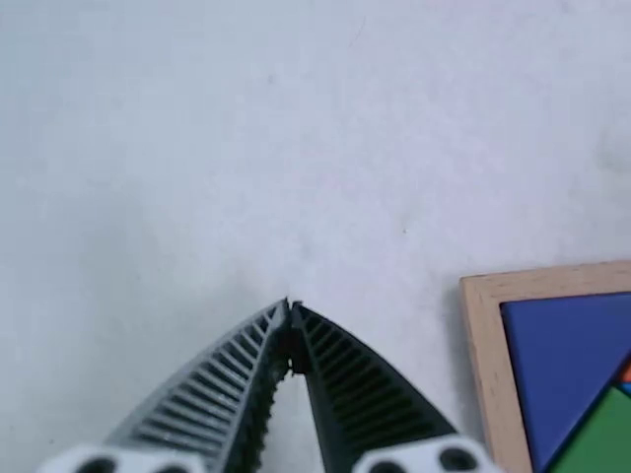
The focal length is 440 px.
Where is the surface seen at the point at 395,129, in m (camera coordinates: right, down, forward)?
(0.031, -0.042, 0.174)

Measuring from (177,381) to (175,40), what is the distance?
0.173 m

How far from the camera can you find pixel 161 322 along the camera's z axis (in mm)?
169

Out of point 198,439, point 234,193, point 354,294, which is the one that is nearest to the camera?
point 198,439

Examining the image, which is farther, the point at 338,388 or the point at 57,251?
the point at 57,251

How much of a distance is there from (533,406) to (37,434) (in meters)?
0.172

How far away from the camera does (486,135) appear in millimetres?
166

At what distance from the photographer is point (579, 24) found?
172mm

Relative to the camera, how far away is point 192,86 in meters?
0.201

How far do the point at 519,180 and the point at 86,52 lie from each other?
209 millimetres

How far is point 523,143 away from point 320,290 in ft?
0.297

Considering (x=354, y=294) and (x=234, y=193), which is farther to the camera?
(x=234, y=193)

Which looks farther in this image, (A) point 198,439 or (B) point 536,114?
(B) point 536,114

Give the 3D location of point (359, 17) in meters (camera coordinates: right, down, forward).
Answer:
(0.019, -0.095, 0.194)

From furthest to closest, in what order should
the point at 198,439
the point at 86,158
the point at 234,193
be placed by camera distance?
the point at 86,158 → the point at 234,193 → the point at 198,439

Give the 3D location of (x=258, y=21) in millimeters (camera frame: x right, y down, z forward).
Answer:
(-26, -99, 205)

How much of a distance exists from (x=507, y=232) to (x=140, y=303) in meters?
0.138

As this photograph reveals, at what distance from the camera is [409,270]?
0.513 feet

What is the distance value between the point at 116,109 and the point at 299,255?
0.376 feet

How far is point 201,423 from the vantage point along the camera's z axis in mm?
87

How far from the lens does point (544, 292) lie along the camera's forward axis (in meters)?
0.139

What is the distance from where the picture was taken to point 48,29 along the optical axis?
9.17 inches

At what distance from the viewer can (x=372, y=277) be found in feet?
0.519
